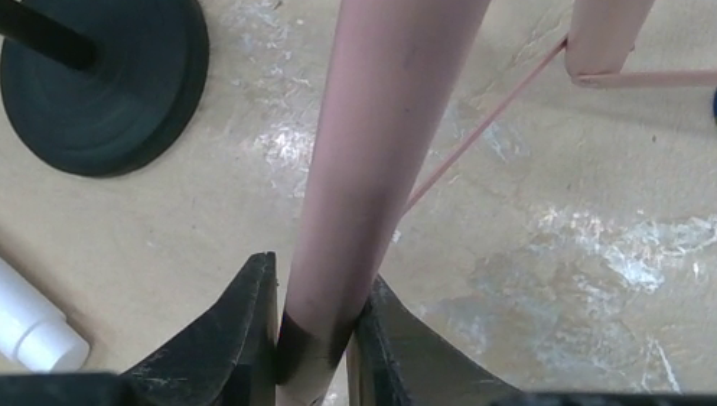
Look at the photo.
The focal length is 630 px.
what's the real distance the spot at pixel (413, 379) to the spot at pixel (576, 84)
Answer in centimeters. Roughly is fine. 20 centimeters
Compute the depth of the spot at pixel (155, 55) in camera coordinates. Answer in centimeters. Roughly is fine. 29 centimeters
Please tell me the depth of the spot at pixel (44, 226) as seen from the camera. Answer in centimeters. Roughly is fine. 31 centimeters
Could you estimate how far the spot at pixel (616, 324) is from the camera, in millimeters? 244 millimeters
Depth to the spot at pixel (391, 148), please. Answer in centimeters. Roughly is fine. 8 centimeters
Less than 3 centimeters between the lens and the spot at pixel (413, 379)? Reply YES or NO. NO
